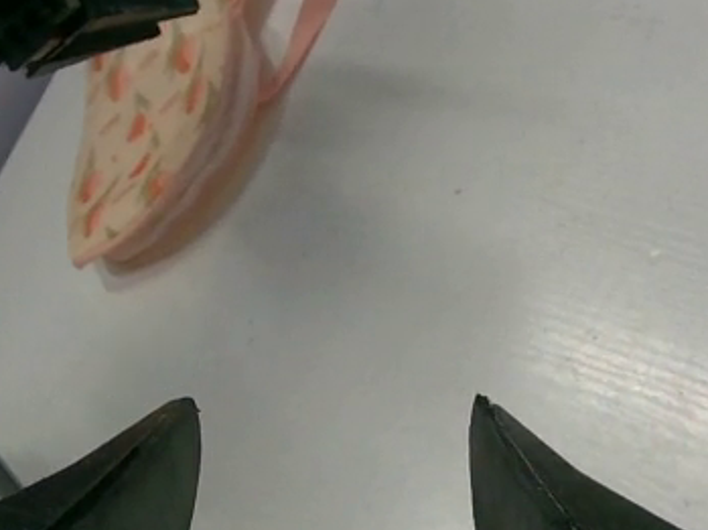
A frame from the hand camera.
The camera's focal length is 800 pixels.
The distance between the lens and the spot at (x=268, y=319) is 44.7 centimetres.
The actual distance between the spot at (x=418, y=466) and the spot at (x=35, y=143) is close to 52.7 centimetres.
Between the spot at (x=508, y=135) and the spot at (x=268, y=319), the distance is 16.3 centimetres.
The picture puts the spot at (x=35, y=143) at a depth of 72.4 centimetres.
